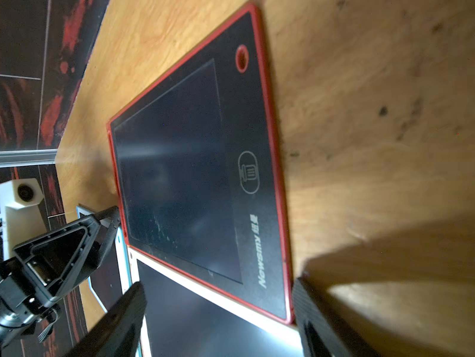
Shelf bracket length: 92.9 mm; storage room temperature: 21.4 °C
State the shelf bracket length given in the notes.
92.9 mm

how far forward along the approach axis is the white-framed tablet @ (x=203, y=321) relative to the finger tips
Give it in millimetres.
27 millimeters

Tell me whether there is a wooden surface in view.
Yes, a wooden surface fills much of the picture.

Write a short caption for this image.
Tablets resting on a worn wooden tabletop beside robotic equipment.

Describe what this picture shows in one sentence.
Seen from a tilted angle, a dark writing tablet with a red border lies on a wooden surface next to a white-edged tablet, with dark gripper fingers at the bottom and robotic equipment at the left.

Shift needed to aim at the white-framed tablet @ (x=203, y=321), excluding any forward motion, in millimetres?
6 millimeters left, 70 millimeters down

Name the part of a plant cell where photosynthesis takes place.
The chloroplast

